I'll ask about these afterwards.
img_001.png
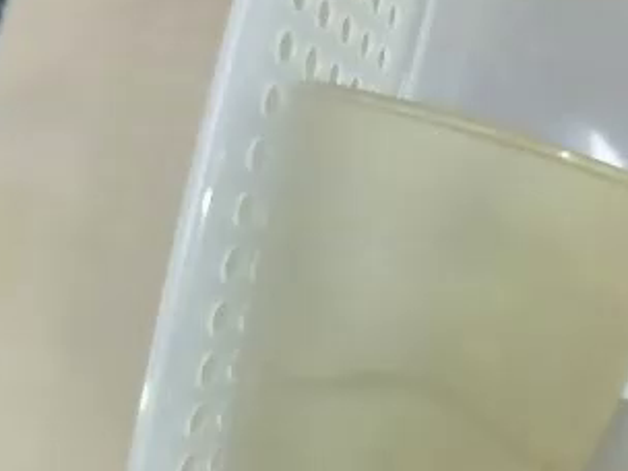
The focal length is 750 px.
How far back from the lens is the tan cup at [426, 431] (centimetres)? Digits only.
12.1
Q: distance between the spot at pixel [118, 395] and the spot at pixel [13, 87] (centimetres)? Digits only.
13.9
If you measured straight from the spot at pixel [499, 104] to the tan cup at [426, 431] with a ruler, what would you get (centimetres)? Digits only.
12.4
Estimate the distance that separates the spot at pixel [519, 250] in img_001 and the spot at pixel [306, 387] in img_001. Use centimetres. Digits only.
4.3
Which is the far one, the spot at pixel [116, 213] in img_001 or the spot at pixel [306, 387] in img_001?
spot at pixel [116, 213] in img_001
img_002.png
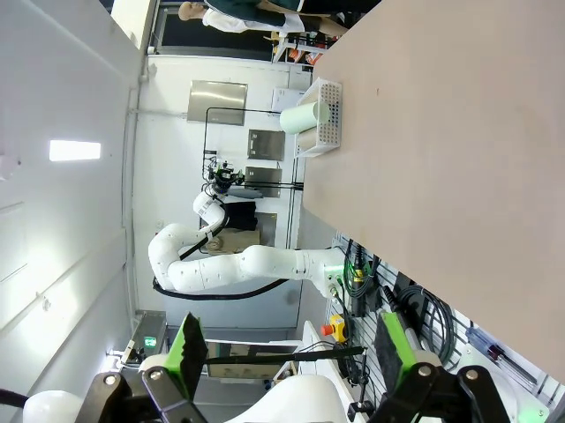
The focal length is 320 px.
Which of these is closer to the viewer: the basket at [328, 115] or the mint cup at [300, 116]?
basket
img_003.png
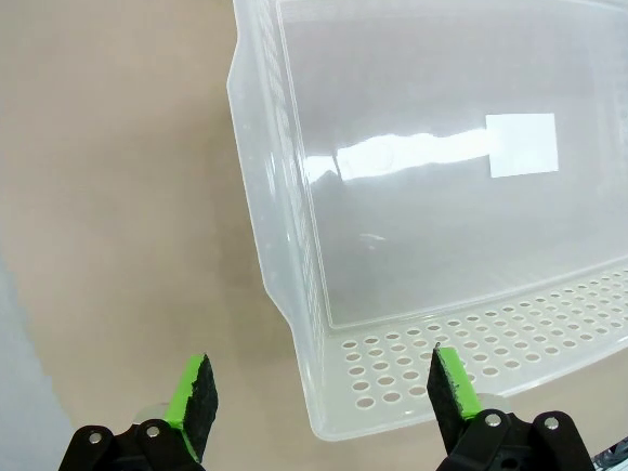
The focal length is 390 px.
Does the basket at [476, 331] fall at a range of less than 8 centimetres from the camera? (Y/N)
N
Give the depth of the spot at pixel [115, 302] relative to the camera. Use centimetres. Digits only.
20.8
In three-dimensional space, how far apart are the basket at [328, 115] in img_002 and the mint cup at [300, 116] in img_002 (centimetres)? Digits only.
16.3
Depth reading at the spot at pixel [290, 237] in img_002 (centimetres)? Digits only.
478.7
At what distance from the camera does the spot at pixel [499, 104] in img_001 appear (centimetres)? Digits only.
21.5
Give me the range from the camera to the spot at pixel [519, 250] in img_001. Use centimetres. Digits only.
11.4
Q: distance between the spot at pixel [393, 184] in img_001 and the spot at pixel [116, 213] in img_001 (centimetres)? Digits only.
16.6
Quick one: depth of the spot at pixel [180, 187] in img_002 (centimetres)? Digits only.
427.6
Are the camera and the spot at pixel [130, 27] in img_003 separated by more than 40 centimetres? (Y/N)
N
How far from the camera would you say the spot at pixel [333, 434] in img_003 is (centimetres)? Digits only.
14.7
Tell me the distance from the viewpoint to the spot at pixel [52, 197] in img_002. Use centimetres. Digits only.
212.2
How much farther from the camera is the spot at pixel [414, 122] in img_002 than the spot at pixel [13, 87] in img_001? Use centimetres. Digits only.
22.7
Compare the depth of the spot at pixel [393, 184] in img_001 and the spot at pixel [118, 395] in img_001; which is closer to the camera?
spot at pixel [393, 184] in img_001
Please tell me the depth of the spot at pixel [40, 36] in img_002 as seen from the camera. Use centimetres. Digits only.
141.6
